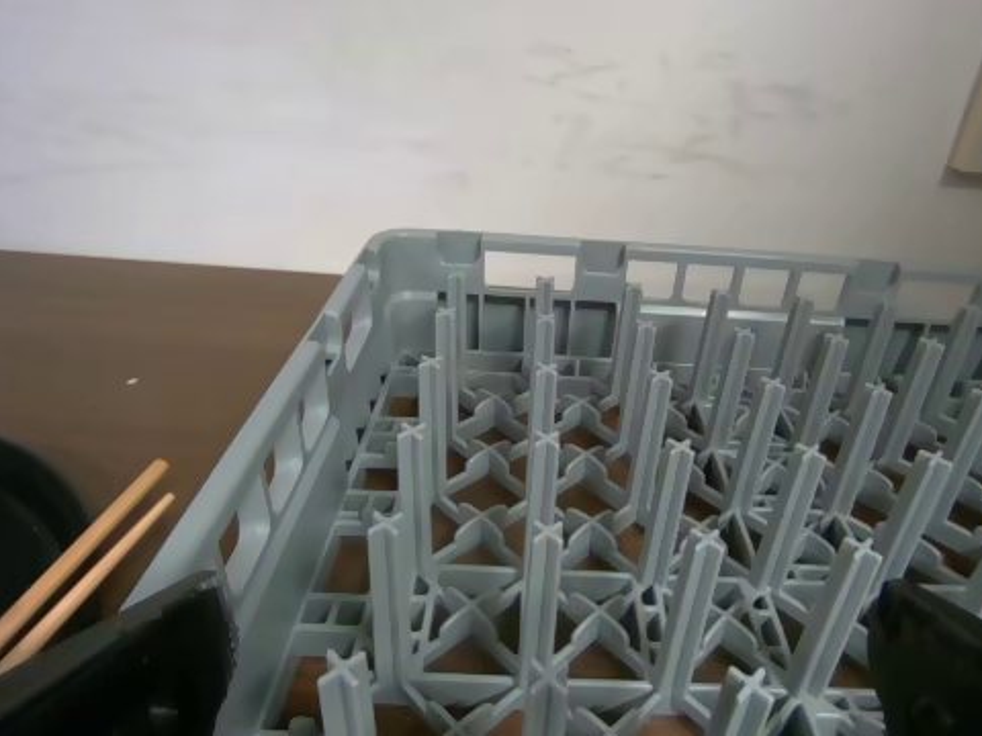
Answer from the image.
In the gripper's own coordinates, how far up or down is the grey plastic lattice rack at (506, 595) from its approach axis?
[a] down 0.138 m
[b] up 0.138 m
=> a
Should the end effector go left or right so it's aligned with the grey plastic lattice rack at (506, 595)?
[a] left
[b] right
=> a
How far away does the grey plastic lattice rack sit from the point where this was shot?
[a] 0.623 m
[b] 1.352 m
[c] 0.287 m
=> c
